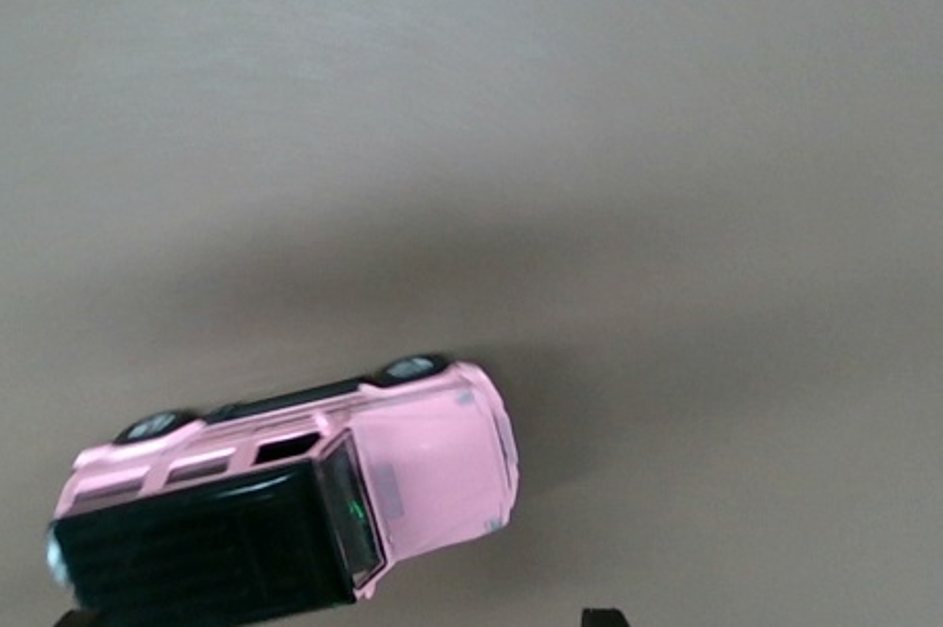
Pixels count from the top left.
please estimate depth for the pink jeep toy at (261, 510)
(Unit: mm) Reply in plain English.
From the viewpoint of this photo, the pink jeep toy at (261, 510) is 191 millimetres away.
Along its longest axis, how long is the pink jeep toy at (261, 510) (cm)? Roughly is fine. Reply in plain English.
The overall length of the pink jeep toy at (261, 510) works out to 12 centimetres.
